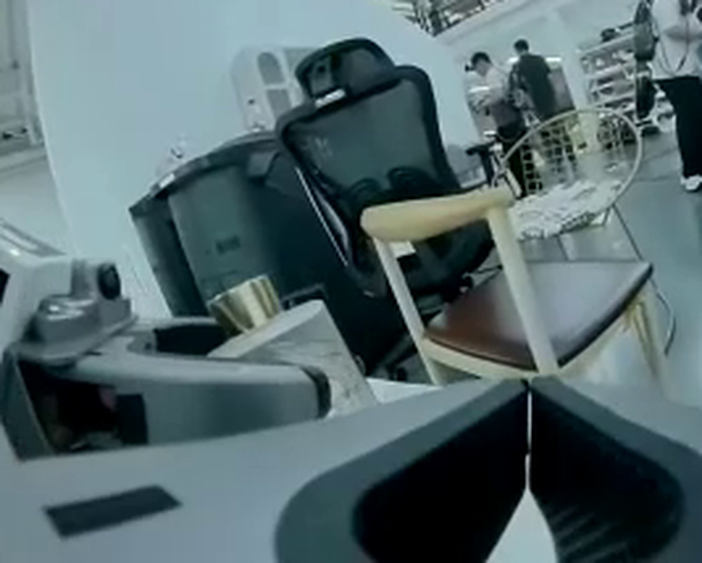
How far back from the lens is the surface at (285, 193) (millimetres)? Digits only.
1592

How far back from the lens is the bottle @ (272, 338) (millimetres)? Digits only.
191

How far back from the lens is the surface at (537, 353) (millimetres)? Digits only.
504

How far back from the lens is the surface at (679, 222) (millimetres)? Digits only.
1548

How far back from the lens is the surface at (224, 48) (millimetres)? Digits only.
2801

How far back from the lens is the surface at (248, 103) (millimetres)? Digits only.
1987

